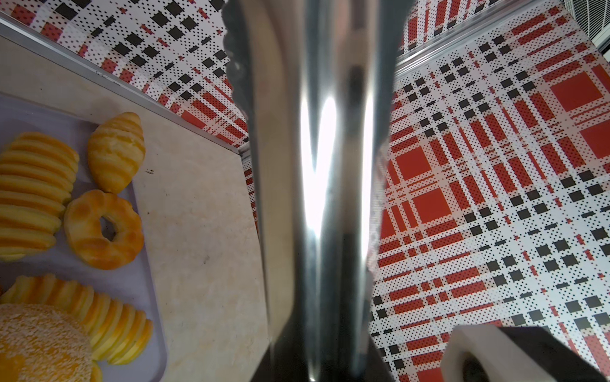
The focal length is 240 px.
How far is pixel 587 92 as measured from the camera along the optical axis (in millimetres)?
494

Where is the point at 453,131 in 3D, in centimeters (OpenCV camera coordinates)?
(38.6, -14.3, 59.3)

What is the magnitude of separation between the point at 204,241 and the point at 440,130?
62.7cm

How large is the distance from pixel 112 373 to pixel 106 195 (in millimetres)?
212

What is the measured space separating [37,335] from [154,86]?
1.615ft

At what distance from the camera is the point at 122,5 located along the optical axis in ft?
1.36

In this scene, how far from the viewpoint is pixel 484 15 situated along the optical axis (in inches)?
22.92

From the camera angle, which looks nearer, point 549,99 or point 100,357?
point 100,357

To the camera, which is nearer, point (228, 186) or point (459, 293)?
point (459, 293)

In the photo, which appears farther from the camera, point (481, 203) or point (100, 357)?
point (481, 203)

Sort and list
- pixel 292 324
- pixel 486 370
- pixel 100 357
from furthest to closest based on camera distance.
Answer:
pixel 100 357, pixel 486 370, pixel 292 324

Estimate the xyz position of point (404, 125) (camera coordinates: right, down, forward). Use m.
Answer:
(0.278, -0.169, 0.649)

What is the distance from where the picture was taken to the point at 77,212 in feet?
1.00

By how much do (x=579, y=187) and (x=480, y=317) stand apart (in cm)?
33.6

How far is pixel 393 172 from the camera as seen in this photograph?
0.64m

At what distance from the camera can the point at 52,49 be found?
1.341 ft

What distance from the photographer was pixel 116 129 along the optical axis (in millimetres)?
384

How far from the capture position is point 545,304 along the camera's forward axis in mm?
467

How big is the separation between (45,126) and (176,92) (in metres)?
0.28

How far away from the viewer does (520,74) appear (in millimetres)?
553

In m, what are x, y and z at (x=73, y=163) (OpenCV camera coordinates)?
(-0.298, -0.033, 0.330)

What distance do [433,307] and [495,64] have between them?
58.9cm

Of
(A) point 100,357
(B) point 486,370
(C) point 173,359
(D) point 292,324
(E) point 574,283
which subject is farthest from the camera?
(E) point 574,283
